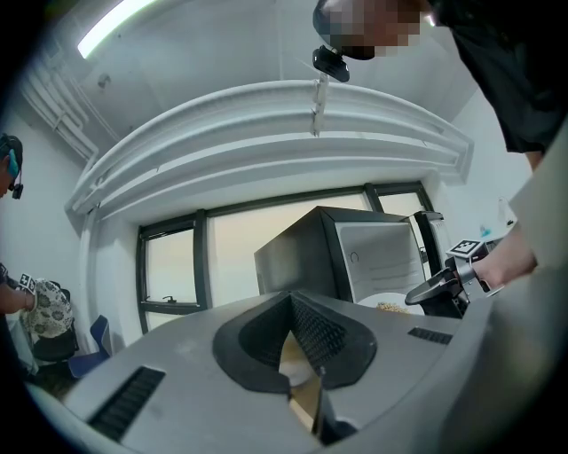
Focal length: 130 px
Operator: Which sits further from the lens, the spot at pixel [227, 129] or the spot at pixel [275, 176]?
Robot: spot at pixel [275, 176]
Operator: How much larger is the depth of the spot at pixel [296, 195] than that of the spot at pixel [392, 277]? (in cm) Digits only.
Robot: 82.4
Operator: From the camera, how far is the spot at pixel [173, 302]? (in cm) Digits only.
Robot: 91.4
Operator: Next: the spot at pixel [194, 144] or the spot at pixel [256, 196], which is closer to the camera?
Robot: spot at pixel [194, 144]
